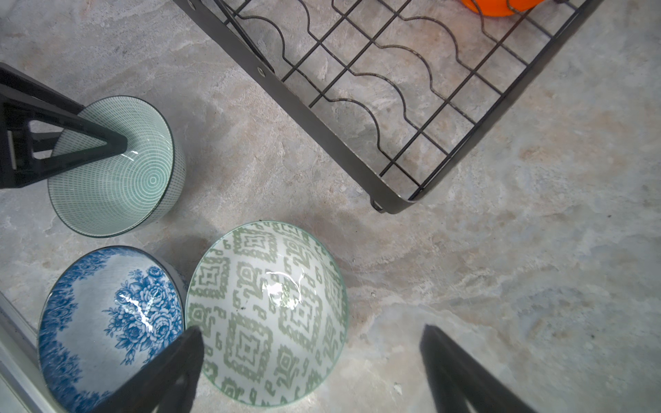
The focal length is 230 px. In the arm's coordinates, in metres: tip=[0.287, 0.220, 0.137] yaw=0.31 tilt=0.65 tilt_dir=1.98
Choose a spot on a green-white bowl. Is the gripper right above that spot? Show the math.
Green-white bowl: at (118, 192)
Where the gripper would land: (320, 293)
Gap right in the image ≈ -0.198 m
Gap up in the image ≈ 0.087 m
Image right, in the arm's axes = (cos(yaw), sin(yaw)) = (cos(0.31), sin(0.31)) = (0.952, 0.305)
Image up, in the arm's axes = (-sin(yaw), cos(yaw)) = (-0.305, 0.952)
Move = gap right × image right + gap up × image up = -0.198 × (0.952, 0.305) + 0.087 × (-0.305, 0.952) = (-0.215, 0.022) m
Goal = tip + move = (0.287, 0.220) + (-0.215, 0.022) = (0.072, 0.242) m
Distance to move = √((-0.215)² + 0.022²) = 0.216 m
Lined up (within 0.02 m)? 0.216 ≥ 0.02, so no
